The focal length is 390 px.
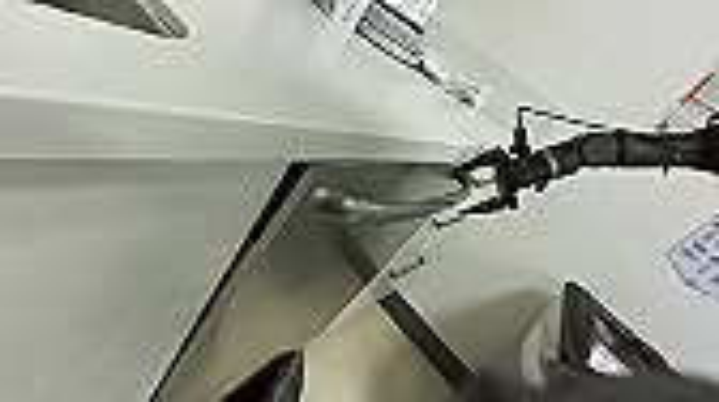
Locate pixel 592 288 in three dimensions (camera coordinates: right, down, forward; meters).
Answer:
(0.766, 0.288, 1.273)

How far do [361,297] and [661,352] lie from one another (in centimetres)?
94.5

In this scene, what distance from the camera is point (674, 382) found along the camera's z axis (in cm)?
15.4

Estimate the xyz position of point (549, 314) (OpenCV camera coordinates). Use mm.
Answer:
(553, 330, 1127)

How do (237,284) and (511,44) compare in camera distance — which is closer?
(237,284)

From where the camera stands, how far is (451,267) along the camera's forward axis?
148.8 centimetres

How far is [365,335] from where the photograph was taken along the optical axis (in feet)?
4.846

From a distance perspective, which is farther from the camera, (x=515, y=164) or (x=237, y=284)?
(x=515, y=164)

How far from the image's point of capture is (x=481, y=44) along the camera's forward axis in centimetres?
135.5

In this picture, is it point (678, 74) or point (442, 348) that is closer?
point (678, 74)

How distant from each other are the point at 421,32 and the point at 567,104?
0.541m

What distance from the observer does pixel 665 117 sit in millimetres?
1142

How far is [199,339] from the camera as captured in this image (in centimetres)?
56.6

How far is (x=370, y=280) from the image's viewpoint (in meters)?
1.115

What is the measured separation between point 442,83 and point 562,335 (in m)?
0.761

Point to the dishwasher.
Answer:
(353, 267)

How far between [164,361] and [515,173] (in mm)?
661

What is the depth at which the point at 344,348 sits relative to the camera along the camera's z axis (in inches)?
53.76
